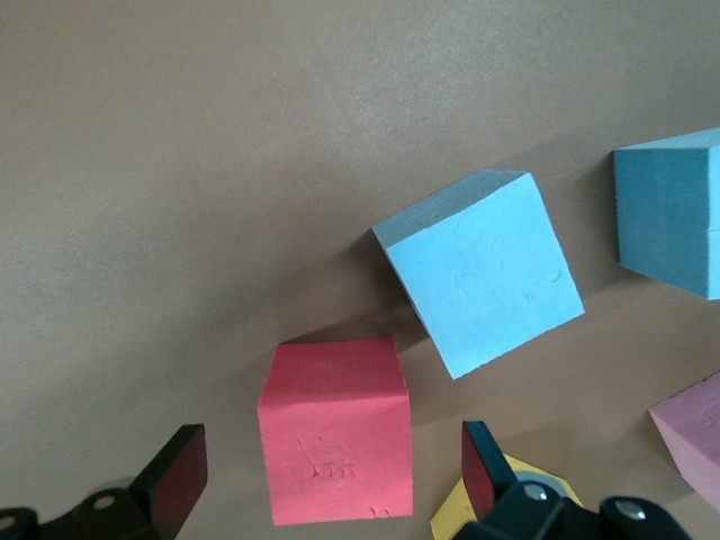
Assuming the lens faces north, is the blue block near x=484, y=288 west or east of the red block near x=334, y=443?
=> east
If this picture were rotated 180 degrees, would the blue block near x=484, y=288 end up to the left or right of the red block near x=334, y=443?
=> left
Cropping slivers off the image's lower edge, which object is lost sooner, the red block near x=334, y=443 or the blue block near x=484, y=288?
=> the red block
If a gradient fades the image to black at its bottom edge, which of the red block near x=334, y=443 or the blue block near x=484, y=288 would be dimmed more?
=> the red block
